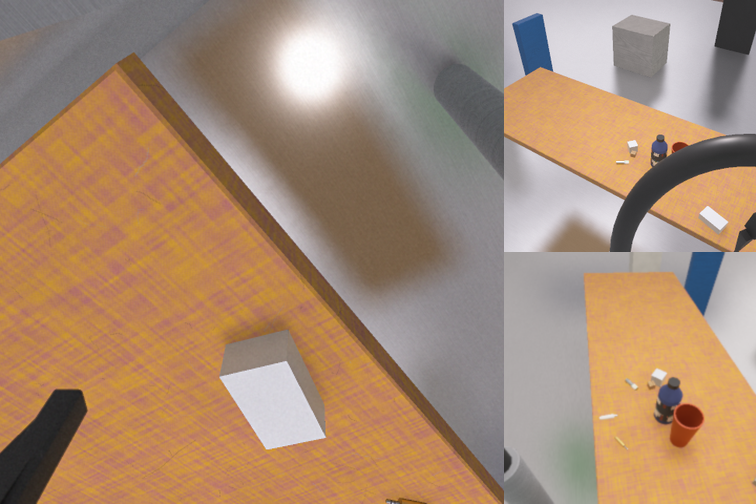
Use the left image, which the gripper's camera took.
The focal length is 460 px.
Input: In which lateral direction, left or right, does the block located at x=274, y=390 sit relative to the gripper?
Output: Left
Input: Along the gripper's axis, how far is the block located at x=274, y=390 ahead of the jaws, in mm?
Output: Roughly 137 millimetres
